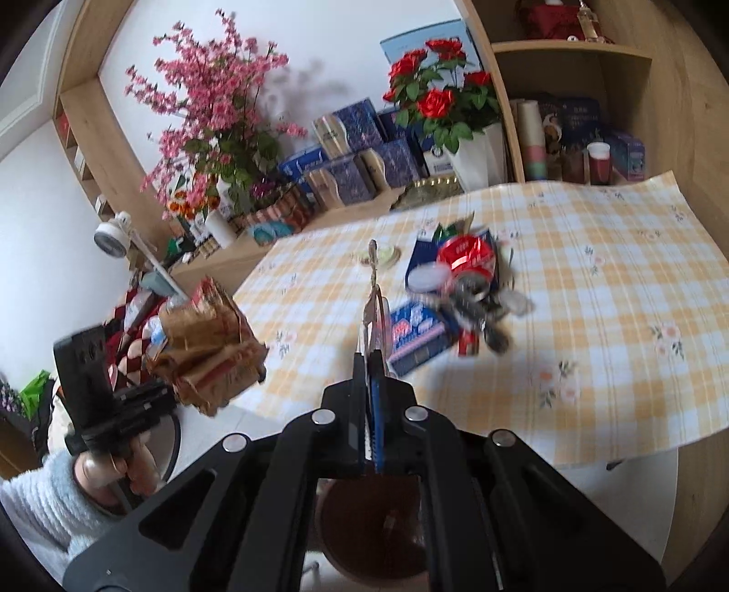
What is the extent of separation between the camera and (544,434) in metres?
0.22

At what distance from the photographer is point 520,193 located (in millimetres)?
551

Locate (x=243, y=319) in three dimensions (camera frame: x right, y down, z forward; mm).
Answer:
(-126, 29, 272)

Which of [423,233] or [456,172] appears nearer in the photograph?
[423,233]

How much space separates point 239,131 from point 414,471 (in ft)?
3.98

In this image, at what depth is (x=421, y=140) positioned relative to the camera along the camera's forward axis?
800 millimetres

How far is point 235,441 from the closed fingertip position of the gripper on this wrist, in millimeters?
75

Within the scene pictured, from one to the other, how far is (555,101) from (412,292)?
721 mm

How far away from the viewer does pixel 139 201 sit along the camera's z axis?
4.861 ft

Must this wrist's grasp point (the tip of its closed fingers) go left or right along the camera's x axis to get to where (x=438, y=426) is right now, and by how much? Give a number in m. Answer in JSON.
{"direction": "right", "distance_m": 0.019}

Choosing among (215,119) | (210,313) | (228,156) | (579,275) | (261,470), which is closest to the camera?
(261,470)

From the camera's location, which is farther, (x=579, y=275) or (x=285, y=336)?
(x=285, y=336)

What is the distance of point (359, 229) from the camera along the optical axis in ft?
2.36

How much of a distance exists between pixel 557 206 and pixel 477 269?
324 mm

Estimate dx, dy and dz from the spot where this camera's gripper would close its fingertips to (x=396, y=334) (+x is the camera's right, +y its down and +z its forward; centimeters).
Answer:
(3.9, 1.8, 23.2)

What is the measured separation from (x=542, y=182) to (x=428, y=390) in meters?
0.55

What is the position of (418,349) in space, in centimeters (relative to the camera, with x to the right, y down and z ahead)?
(6.6, 7.1, 33.8)

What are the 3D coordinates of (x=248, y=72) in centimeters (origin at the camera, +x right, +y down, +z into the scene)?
(-40.0, -75.4, 68.1)

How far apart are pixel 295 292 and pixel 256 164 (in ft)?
2.63

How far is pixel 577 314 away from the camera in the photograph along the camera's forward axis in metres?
0.30

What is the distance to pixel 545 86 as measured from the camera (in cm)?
55.2

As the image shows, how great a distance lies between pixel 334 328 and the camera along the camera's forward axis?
47.7 cm

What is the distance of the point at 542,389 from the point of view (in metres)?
0.26

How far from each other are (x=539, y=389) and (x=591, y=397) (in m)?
0.07

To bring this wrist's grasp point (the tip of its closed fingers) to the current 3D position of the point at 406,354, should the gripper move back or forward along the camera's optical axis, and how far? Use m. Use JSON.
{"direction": "forward", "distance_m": 0.205}

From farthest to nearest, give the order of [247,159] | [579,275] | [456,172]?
[247,159] > [456,172] > [579,275]

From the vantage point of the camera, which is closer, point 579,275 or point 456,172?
point 579,275
